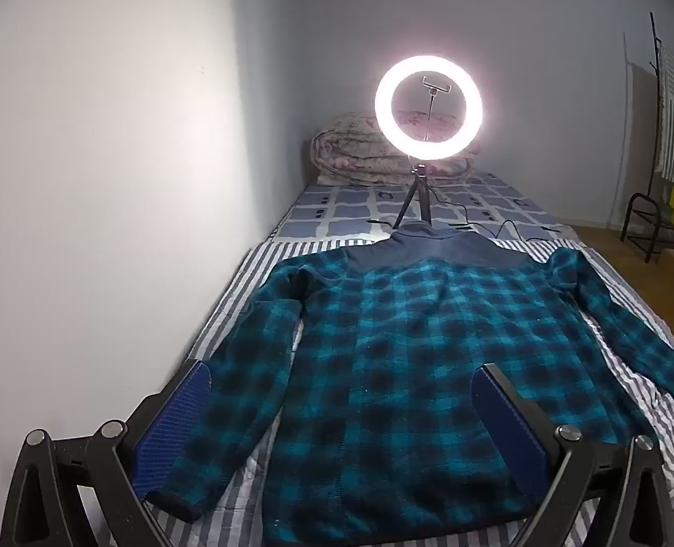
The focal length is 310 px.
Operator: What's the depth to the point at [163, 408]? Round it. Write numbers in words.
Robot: Seven centimetres.
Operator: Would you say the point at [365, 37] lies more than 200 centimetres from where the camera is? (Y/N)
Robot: N.
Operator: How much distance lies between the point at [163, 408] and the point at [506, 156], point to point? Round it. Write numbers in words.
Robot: Two hundred eleven centimetres.
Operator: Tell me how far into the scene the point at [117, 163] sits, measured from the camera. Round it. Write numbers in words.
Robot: Thirty-one centimetres.
